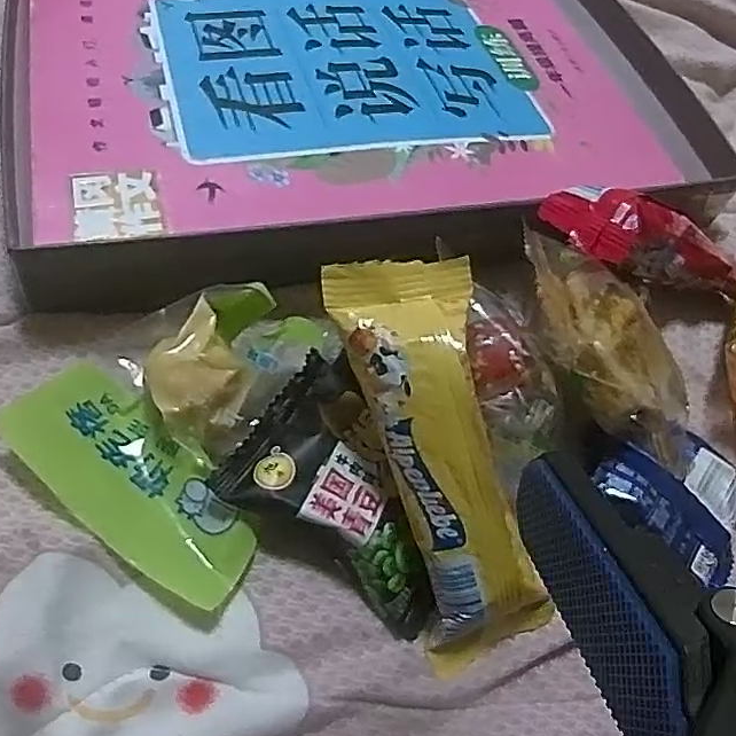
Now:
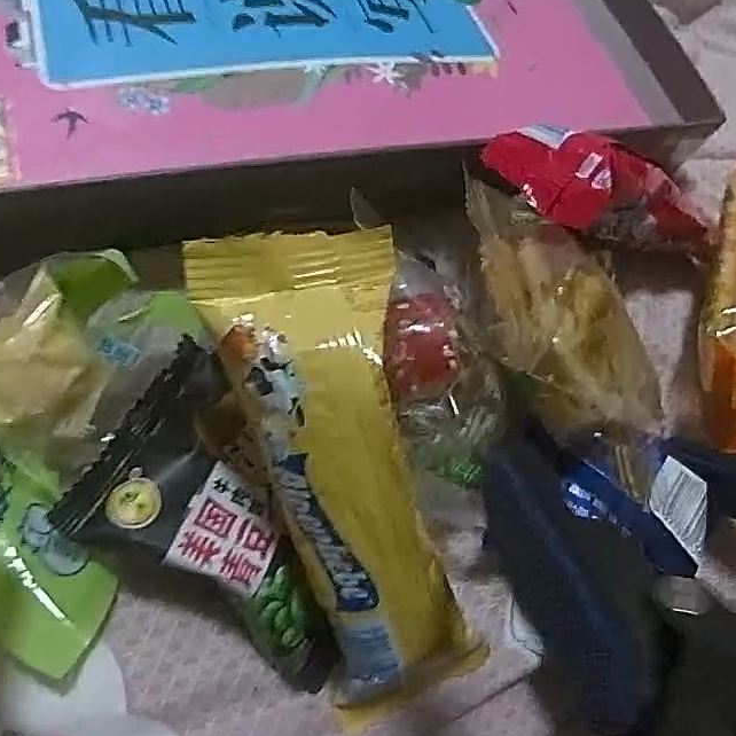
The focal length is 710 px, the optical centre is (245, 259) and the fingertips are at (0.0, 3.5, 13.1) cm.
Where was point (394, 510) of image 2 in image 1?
[478, 463]
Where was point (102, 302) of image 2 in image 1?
[243, 327]
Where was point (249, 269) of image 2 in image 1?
[367, 287]
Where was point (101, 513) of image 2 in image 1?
[249, 478]
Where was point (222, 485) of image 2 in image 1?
[343, 459]
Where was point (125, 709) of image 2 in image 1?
[259, 645]
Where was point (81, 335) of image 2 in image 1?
[230, 350]
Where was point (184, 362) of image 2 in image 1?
[311, 369]
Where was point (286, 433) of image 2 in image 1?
[396, 404]
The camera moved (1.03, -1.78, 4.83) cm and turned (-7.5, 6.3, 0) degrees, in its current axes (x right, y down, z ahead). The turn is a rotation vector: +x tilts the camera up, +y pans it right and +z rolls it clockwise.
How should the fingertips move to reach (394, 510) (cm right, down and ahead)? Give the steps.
Match in image 1: (478, 463)
Lens distortion: large, but it mostly cancels out here
With the camera's turn undone = (478, 463) rotated by (7.5, -6.3, 0) degrees = (389, 361)
Disparity in y = 361 - 510 = -149 px
Pixels from centre = 361 - 259 = 102 px
Depth = (focal length · move down - pixels from centre · move ahead) / disparity = (710 · (-1.78) - 102 · 4.83) / (-149) = (-1263.8 - 492.66) / (-149) = -1756.46 / (-149) = 11.8 cm
Right of the camera ≈ 2.6 cm
Down from the camera ≈ 4.4 cm
Offset = (right, down, depth) - fingertips = (2.6, 4.4, 11.8) - (0.0, 3.5, 13.1) = (2.6, 0.9, -1.3) cm
Is that point where the fingertips would close? maybe
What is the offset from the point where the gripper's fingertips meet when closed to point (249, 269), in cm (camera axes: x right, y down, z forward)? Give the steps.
Match in image 1: (367, 287)
Lens distortion: small
With the camera's turn undone = (367, 287) rotated by (7.5, -6.3, 0) degrees = (288, 194)
Disparity in y = 194 - 269 = -75 px
Pixels from centre = 194 - 259 = -65 px
Depth = (focal length · move down - pixels from centre · move ahead) / disparity = (710 · (-1.78) - (-65) · 4.83) / (-75) = (-1263.8 - (-313.95)) / (-75) = -949.85 / (-75) = 12.7 cm
Right of the camera = (x - centre x) · depth / focal length = (249 - 245) · 12.7 / 710 = 0.1 cm
Down from the camera = (y - centre y) · depth / focal length = (269 - 259) · 12.7 / 710 = 0.2 cm
Offset = (right, down, depth) - fingertips = (0.1, 0.2, 12.7) - (0.0, 3.5, 13.1) = (0.1, -3.3, -0.4) cm
Is that point where the fingertips would close? no
